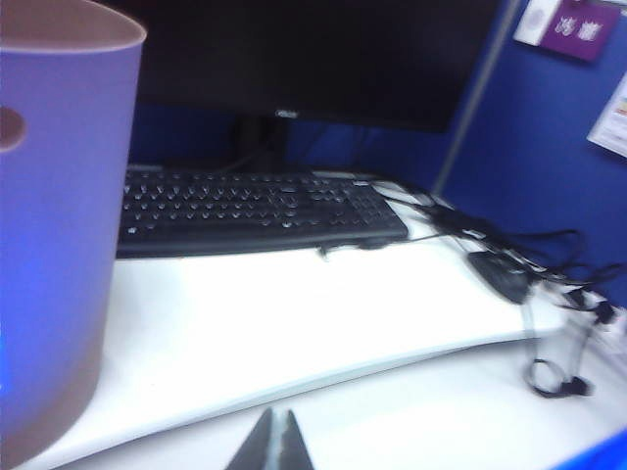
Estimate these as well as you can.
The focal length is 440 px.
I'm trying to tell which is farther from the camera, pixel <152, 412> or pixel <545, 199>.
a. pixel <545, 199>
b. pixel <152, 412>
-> a.
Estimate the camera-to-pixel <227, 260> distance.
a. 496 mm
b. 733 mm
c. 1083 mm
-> a.
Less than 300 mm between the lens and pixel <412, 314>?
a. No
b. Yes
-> a.
